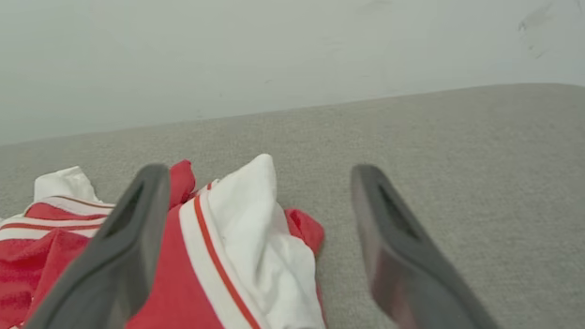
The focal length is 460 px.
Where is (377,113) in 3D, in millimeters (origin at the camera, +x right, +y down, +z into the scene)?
(85, -51, 465)

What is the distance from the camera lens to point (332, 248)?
291mm

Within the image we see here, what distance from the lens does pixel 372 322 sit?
0.803 ft

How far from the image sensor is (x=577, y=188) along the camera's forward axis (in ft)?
1.08

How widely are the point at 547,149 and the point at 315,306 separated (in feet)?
0.85

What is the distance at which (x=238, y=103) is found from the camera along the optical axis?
0.68 m

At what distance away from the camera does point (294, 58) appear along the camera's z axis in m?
0.65

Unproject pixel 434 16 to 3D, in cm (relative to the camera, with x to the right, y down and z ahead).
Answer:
(19.1, -20.0, 62.7)

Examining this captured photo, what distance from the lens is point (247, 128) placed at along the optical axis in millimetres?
460

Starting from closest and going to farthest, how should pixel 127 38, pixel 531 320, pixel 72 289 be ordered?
pixel 72 289 < pixel 531 320 < pixel 127 38

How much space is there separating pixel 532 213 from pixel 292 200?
0.16 m

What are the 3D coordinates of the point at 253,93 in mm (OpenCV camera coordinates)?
(-57, -106, 670)

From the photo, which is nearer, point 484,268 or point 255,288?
point 255,288

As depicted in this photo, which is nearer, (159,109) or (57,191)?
(57,191)

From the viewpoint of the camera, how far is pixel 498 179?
34.4 centimetres

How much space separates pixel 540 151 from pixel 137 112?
1.739 ft

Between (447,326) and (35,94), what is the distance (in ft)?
2.38

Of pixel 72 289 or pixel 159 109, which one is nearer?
pixel 72 289

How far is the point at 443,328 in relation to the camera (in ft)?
0.23

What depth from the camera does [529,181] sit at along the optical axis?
13.40 inches

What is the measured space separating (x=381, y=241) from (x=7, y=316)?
0.21m

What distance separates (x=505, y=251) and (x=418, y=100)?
240 millimetres

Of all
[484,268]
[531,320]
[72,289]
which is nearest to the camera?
[72,289]
